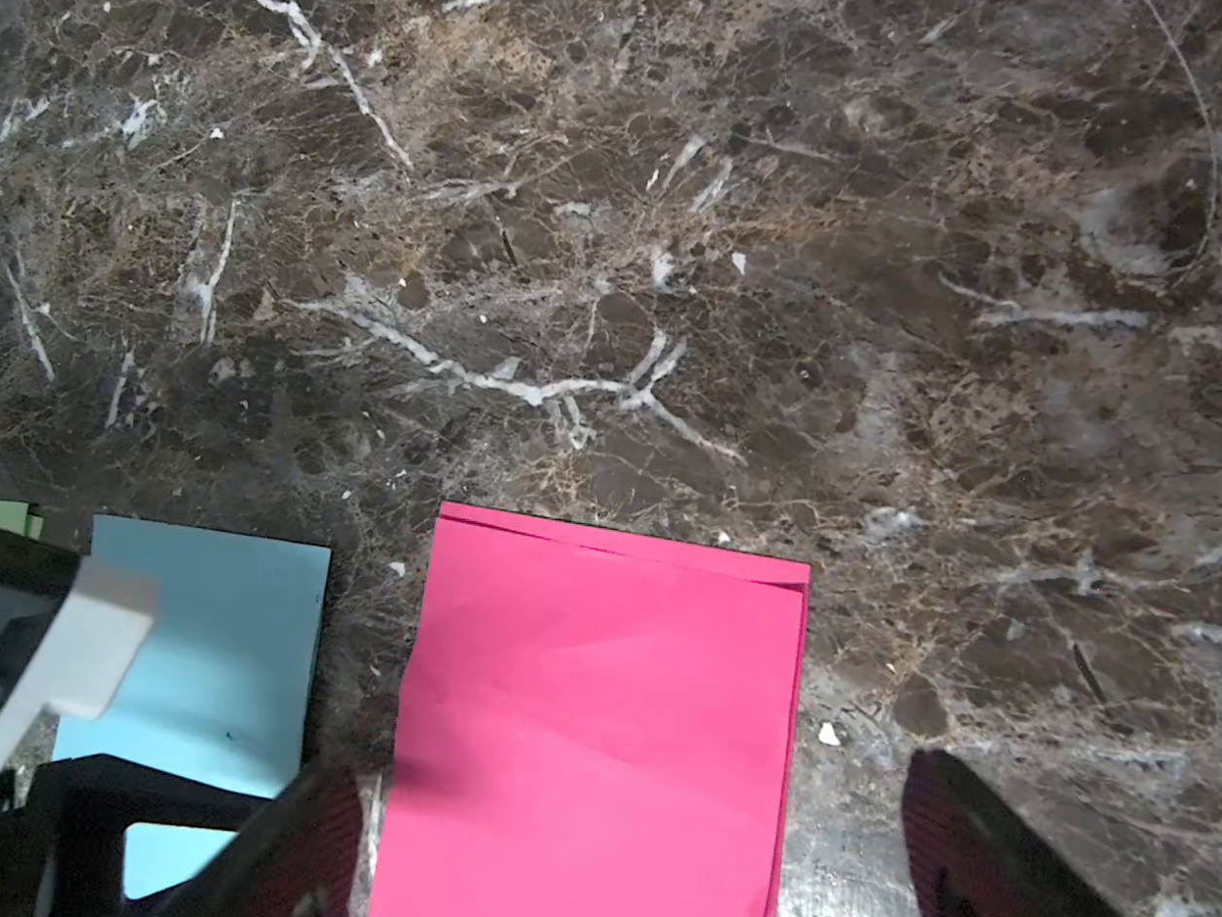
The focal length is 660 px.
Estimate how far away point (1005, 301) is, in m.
0.221
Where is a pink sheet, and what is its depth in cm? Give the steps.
Location: (596, 702)
Edge pixels: (396, 737), (787, 787)
Size in pixels = sqrt((787 - 396)^2 + (787 - 737)^2) = 394 px
Actual size ≈ 15.3 cm
Distance = focal length * actual size / size in pixels = 660 * 15.3 / 394 = 25.6 cm
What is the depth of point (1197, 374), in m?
0.201
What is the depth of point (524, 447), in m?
0.268
